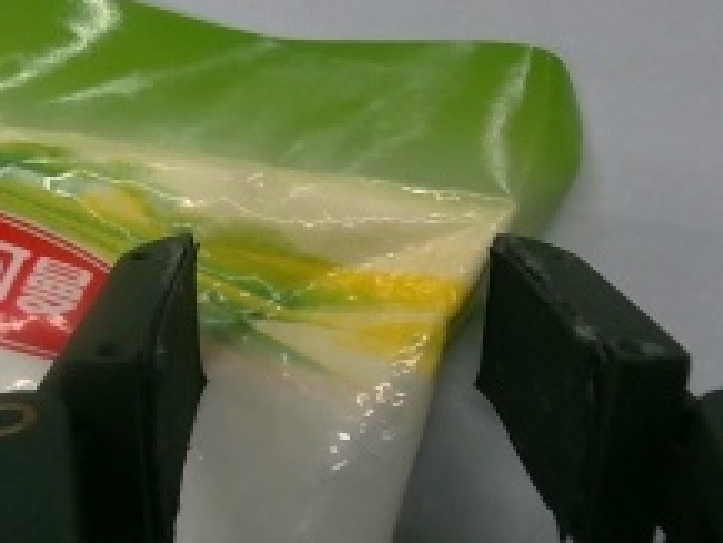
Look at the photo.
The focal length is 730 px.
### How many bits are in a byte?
Eight bits

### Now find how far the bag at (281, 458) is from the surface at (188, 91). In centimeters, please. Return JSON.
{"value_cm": 6.4}

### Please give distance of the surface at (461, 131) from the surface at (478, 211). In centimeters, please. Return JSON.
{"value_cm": 1.3}

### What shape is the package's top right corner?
The top right corner of the package is rounded.

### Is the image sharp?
No, the image looks somewhat soft and low in resolution.

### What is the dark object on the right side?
It is one of the black gripper's fingers.

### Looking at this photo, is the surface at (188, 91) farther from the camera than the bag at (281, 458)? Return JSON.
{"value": true}

